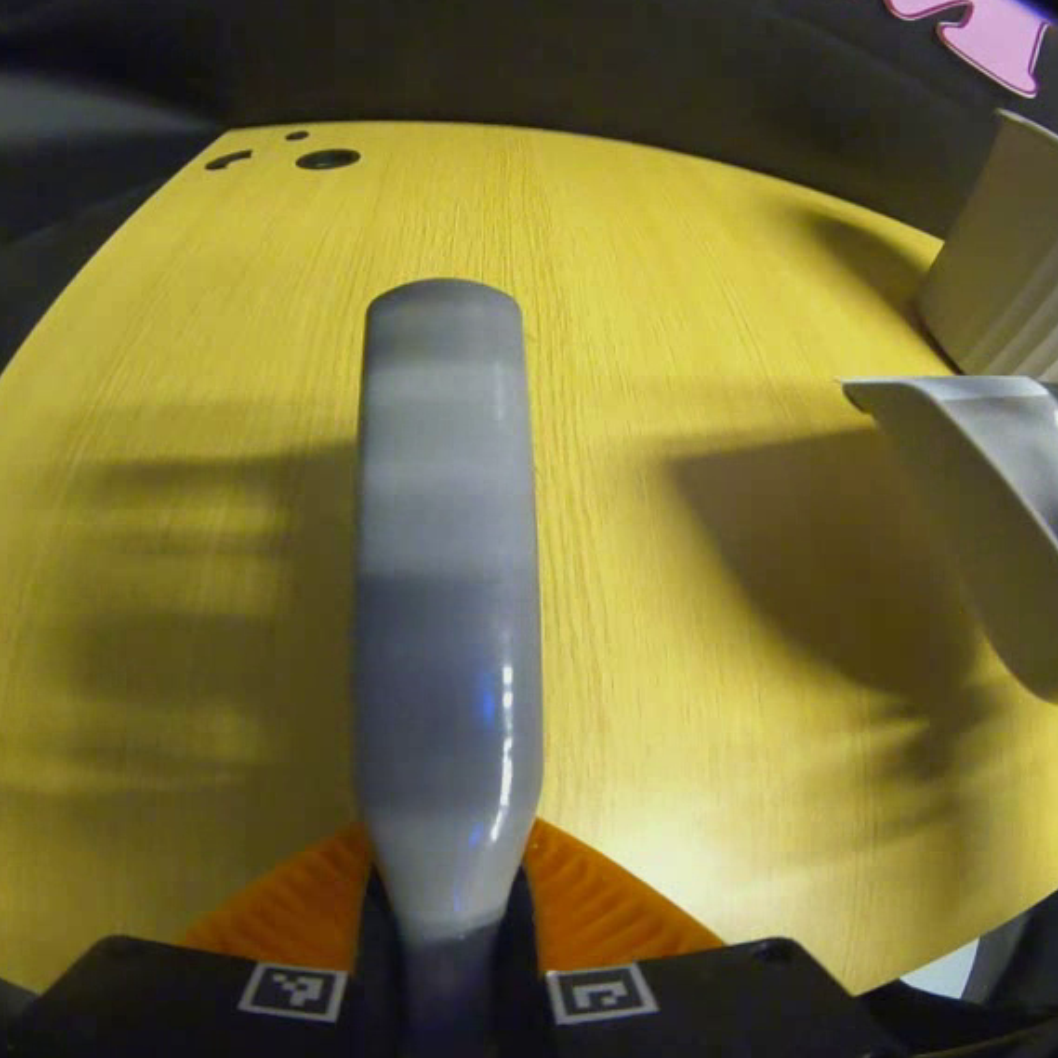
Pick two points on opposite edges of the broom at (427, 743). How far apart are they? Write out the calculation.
Physical size ≈ 3.3 cm
Edge pixels: (356, 743), (542, 743)
Size in the image = 542 - 356 = 186 px
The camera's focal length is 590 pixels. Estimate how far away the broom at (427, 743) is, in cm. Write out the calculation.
Depth = focal length * physical size / size in the image = 590 * 3.3 / 186 = 10.5 cm
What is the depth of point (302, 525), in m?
0.230
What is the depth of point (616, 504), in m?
0.240
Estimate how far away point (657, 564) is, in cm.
22.7
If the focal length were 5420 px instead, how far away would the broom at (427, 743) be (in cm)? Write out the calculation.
Depth = focal length * physical size / size in the image = 5420 * 3.3 / 186 = 96.2 cm
